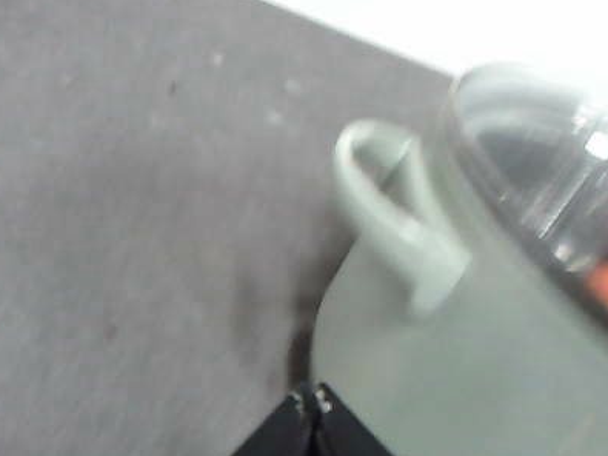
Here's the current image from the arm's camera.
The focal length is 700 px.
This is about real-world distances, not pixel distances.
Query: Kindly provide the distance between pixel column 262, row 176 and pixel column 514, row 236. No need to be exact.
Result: 274 mm.
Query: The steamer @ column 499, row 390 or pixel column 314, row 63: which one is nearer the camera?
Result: The steamer @ column 499, row 390.
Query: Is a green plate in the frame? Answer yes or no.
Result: No.
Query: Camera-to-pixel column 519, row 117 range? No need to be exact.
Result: 325 mm.
